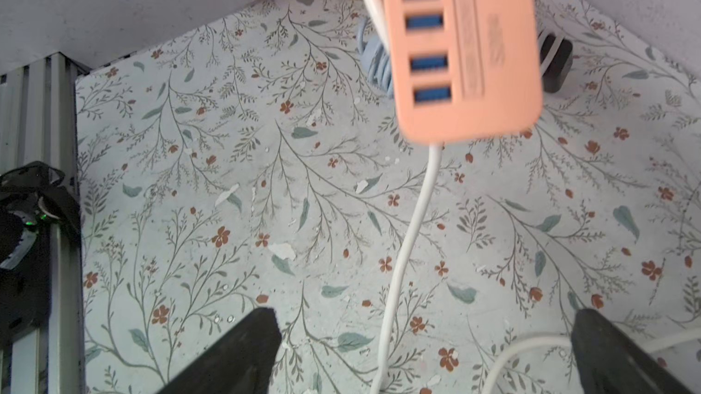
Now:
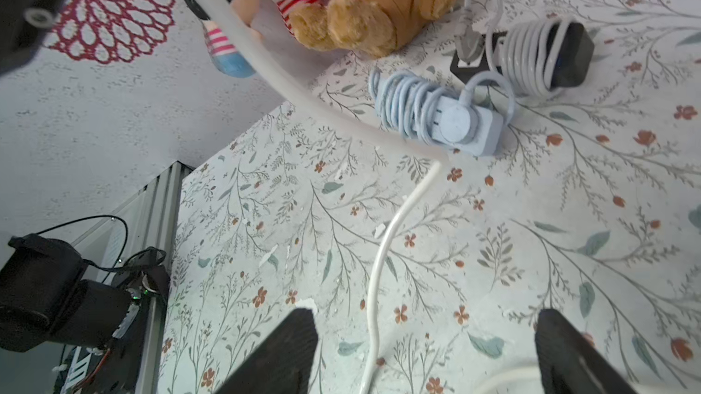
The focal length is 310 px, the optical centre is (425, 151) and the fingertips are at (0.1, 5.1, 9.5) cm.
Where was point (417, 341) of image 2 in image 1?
[401, 288]
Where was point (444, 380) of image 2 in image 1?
[426, 319]
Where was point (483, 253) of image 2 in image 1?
[462, 220]
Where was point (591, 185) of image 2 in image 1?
[551, 177]
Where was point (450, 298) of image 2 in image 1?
[431, 254]
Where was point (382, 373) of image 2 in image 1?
[368, 313]
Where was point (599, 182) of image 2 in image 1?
[557, 176]
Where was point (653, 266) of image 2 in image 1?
[587, 244]
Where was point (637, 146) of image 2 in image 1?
[586, 152]
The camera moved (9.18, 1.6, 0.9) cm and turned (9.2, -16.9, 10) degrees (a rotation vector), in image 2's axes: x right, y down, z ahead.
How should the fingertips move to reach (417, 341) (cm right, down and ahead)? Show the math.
In image 1: (401, 288)
Lens distortion: small
With the camera's turn undone = (401, 288) rotated by (-9.2, 16.9, -10) degrees = (528, 353)
Parallax in x = 528 − 417 = 111 px
Pixels from centre = 528 − 425 = 103 px
Depth = (focal length × move right − pixels from centre × move ahead) / parallax = (310 × 9.18 − 103 × 0.9) / 111 = (2845.8 − 92.7) / 111 = 2753.1 / 111 = 24.8 cm
Right of the camera ≈ -0.6 cm
Down from the camera ≈ 14.2 cm
From the fingertips = (right, down, depth) − fingertips = (-0.6, 14.2, 24.8) − (0.1, 5.1, 9.5) = (-0.7, 9.1, 15.3) cm
Between the fingers? no
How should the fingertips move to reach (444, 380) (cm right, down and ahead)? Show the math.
In image 1: (426, 319)
Lens distortion: small
With the camera's turn undone = (426, 319) rotated by (-9.2, 16.9, -10) degrees = (566, 392)
Parallax in x = 566 − 444 = 122 px
Pixels from centre = 566 − 425 = 141 px
Depth = (focal length × move right − pixels from centre × move ahead) / parallax = (310 × 9.18 − 141 × 0.9) / 122 = (2845.8 − 126.9) / 122 = 2718.9 / 122 = 22.3 cm
Right of the camera ≈ 1.4 cm
Down from the camera ≈ 15.4 cm
From the fingertips = (right, down, depth) − fingertips = (1.4, 15.4, 22.3) − (0.1, 5.1, 9.5) = (1.3, 10.3, 12.8) cm
Between the fingers? no
